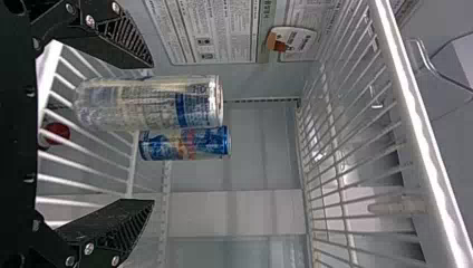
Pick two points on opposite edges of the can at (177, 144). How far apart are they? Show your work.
True size ≈ 13.3 cm
Endpoints: (138, 147), (230, 142)
Size in the image = sqrt((230 - 138)^2 + (147 - 142)^2) = 92 px
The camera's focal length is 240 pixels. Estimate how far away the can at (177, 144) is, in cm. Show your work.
Depth = focal length * true size / size in the image = 240 * 13.3 / 92 = 34.7 cm
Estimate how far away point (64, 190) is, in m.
0.50
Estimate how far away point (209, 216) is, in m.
0.47
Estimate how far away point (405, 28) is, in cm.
34.4
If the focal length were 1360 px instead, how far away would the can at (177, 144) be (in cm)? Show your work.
Depth = focal length * true size / size in the image = 1360 * 13.3 / 92 = 196.6 cm
